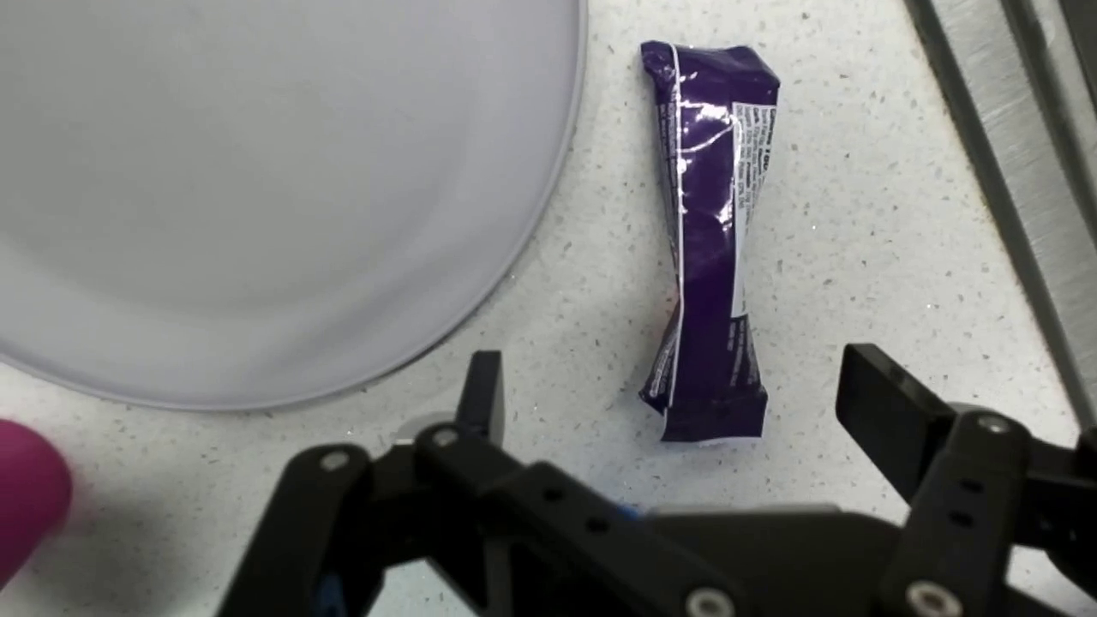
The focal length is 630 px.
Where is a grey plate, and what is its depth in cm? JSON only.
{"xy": [279, 159], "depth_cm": 21.6}
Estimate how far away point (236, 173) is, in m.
0.22
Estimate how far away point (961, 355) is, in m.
0.25
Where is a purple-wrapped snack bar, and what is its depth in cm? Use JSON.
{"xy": [717, 84], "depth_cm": 20.1}
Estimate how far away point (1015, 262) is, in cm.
24.2
